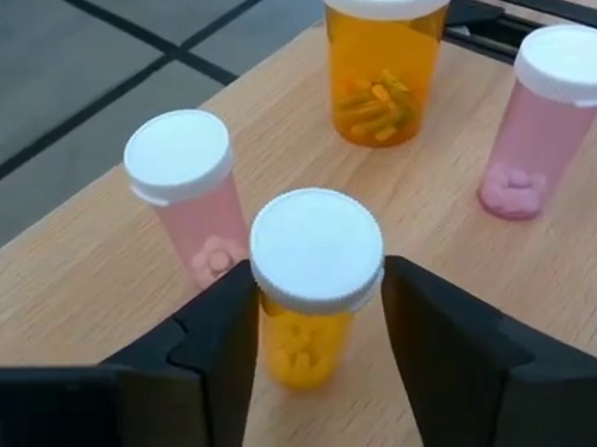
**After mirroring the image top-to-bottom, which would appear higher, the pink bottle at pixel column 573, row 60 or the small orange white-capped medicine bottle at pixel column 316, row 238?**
The small orange white-capped medicine bottle.

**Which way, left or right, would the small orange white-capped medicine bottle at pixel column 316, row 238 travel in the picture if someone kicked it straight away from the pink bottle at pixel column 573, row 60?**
Left.

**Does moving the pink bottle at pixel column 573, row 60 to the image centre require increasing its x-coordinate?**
No.

